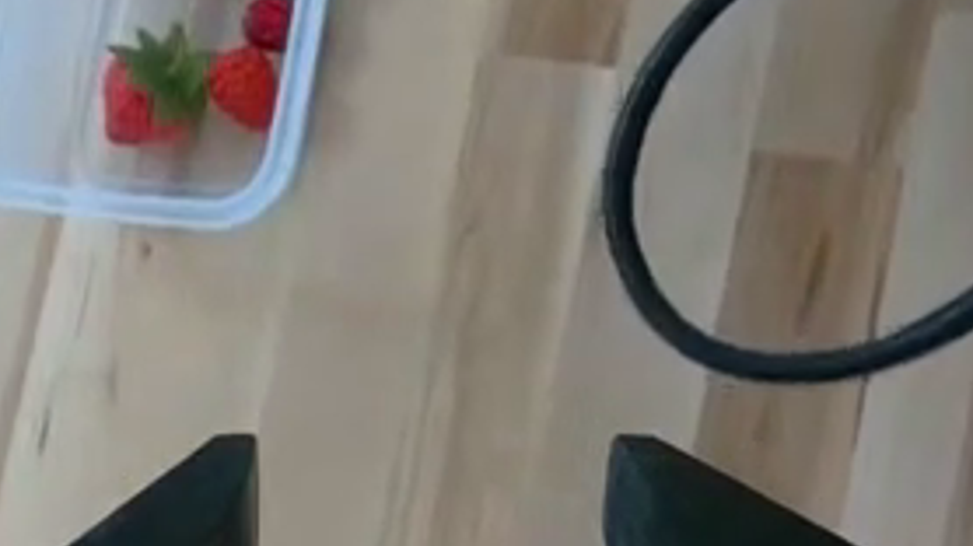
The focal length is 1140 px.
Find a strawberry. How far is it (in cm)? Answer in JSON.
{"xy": [152, 75], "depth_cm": 38.8}
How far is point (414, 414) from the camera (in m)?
0.355
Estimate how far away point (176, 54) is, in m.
0.388
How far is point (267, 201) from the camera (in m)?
0.361
